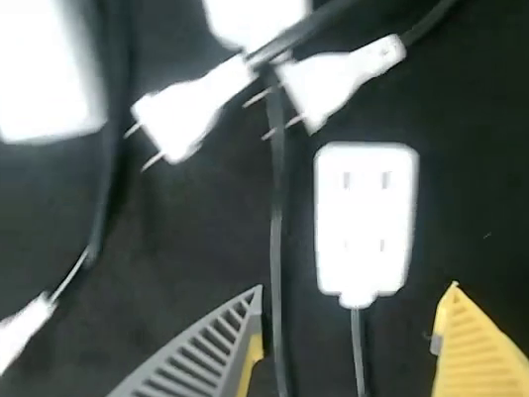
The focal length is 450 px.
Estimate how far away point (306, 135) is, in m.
0.16
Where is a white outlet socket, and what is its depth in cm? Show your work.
Position in the image: (366, 221)
Edge pixels: (366, 143), (366, 307)
Span in pixels = 307 - 143 = 164 px
True span ≈ 6.0 cm
Distance = focal length * true span / span in pixels = 450 * 6.0 / 164 = 16.5 cm
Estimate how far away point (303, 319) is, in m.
0.17
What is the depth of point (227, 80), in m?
0.14
